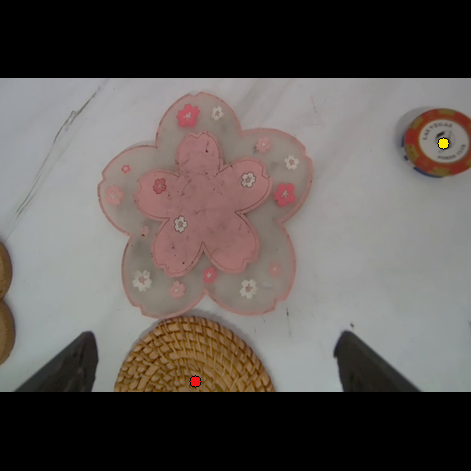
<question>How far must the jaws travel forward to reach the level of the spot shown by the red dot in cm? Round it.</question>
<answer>3 cm</answer>
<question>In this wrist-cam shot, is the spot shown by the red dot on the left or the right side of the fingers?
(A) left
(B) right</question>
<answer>(A) left</answer>
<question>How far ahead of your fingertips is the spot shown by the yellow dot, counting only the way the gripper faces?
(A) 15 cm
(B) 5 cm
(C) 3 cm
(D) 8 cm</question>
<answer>(D) 8 cm</answer>
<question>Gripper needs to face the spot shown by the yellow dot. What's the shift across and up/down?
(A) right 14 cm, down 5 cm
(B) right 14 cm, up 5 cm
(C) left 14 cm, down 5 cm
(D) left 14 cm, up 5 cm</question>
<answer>(B) right 14 cm, up 5 cm</answer>
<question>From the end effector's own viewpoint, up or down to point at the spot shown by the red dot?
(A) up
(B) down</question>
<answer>(B) down</answer>
